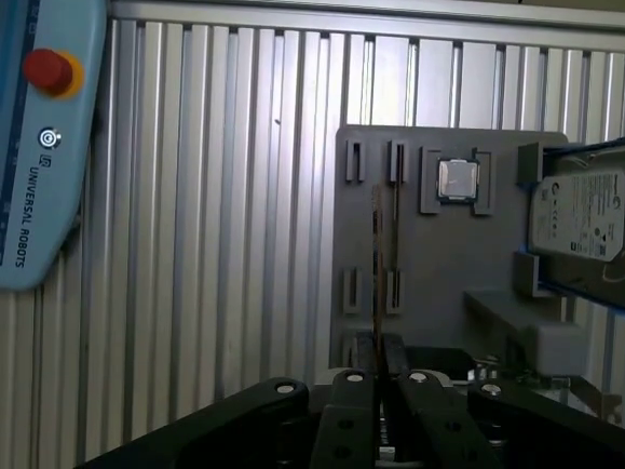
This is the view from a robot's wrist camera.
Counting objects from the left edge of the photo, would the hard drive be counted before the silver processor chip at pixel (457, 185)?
no
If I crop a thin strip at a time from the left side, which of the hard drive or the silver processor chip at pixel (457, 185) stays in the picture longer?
the hard drive
